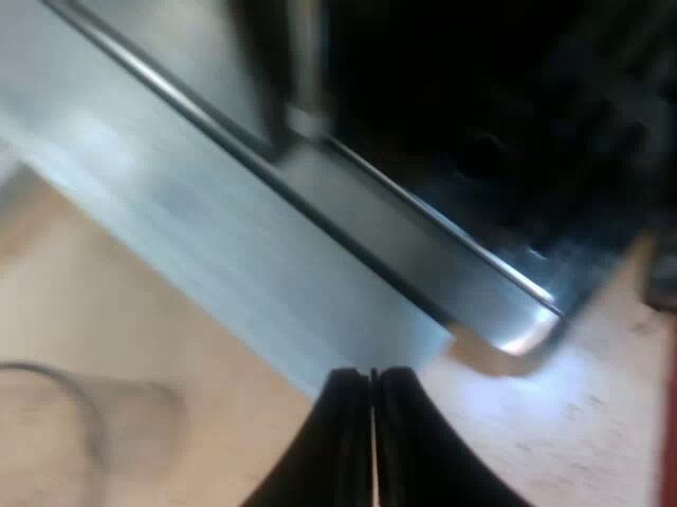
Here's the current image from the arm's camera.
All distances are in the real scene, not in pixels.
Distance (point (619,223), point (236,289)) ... 142mm
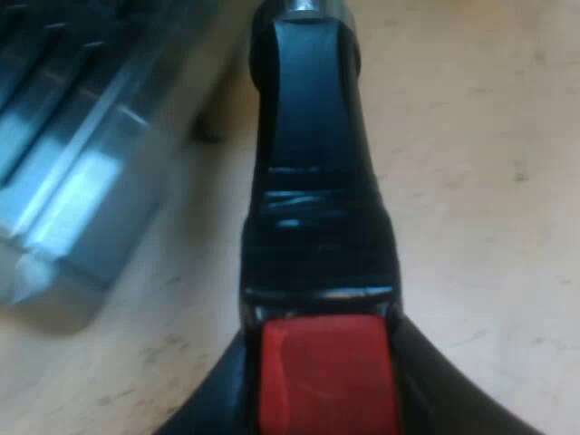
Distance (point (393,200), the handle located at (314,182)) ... 166mm
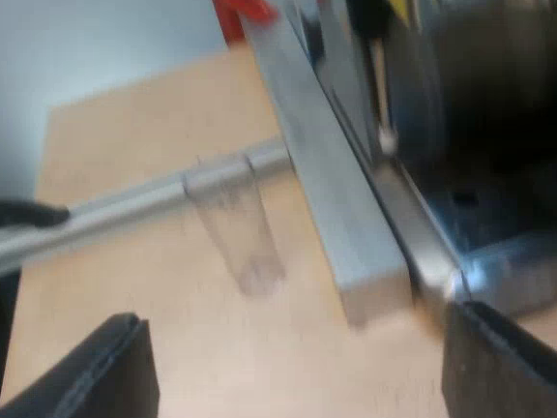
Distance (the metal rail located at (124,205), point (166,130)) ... 138mm
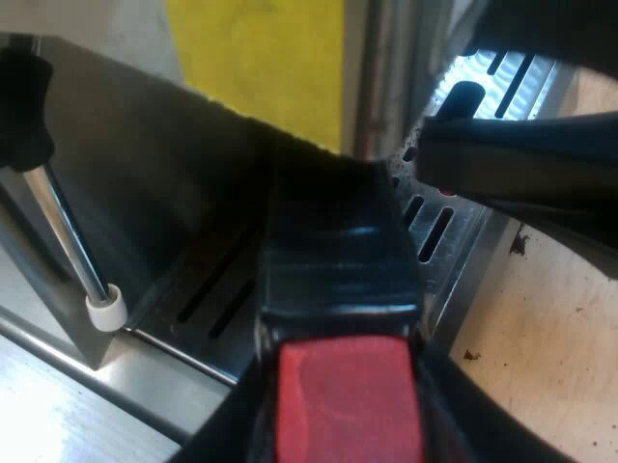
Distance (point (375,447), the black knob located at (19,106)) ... 112mm
